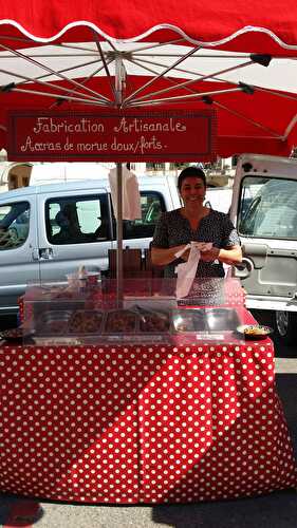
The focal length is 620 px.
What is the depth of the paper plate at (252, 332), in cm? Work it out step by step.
Endpoints: (237, 332), (271, 331)
Real size: about 18.8 cm
Size in the image = sqrt((271 - 237)^2 + (332 - 331)^2) = 34 px
Depth = focal length * real size / size in the image = 620 * 18.8 / 34 = 342.8 cm
